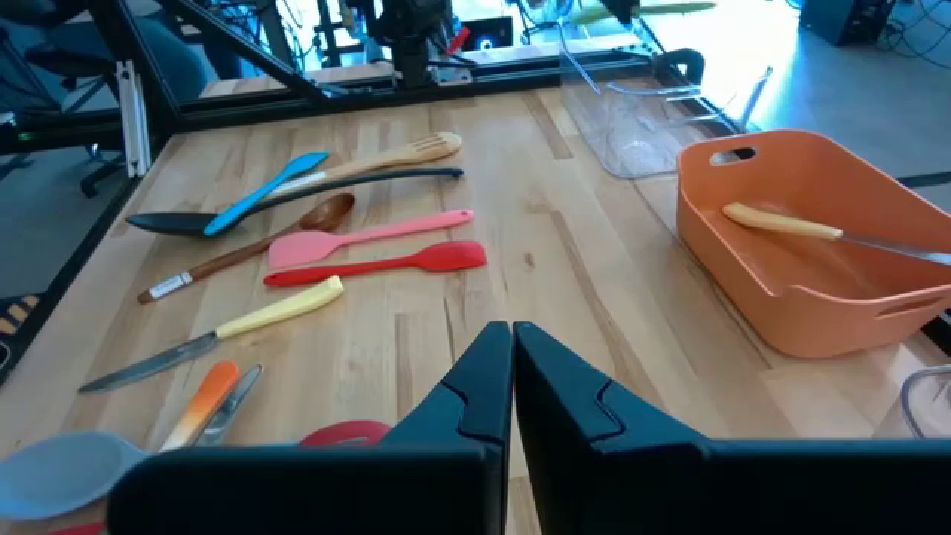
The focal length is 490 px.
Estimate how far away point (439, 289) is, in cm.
43.6
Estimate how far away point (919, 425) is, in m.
0.31
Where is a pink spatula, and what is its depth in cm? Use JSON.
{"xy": [302, 247], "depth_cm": 48.0}
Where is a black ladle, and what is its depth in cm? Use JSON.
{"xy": [180, 223], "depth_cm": 49.1}
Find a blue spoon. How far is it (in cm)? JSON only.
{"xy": [305, 162], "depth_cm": 59.8}
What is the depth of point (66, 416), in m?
0.36
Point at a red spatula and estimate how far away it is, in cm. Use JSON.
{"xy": [450, 254], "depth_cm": 46.0}
